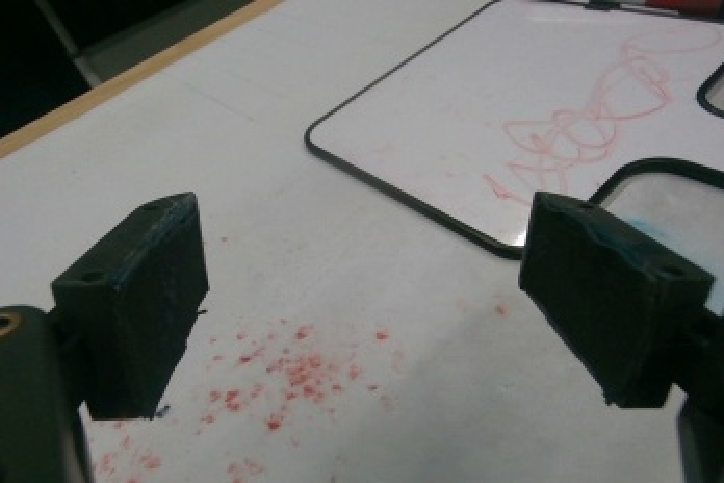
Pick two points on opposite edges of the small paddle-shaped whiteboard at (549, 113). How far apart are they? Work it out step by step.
Actual size ≈ 18.4 cm
Opposite edges: (343, 160), (705, 79)
Apparent size = √((705 - 343)² + (160 - 79)²) = 371 px
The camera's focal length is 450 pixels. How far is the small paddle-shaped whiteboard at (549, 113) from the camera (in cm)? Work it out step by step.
Distance = focal length × actual size / apparent size = 450 × 18.4 / 371 = 22.3 cm
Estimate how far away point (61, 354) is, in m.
0.07
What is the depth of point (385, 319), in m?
0.18
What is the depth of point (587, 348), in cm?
8.9
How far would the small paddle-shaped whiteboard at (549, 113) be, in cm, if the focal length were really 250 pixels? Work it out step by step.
Distance = focal length × actual size / apparent size = 250 × 18.4 / 371 = 12.4 cm
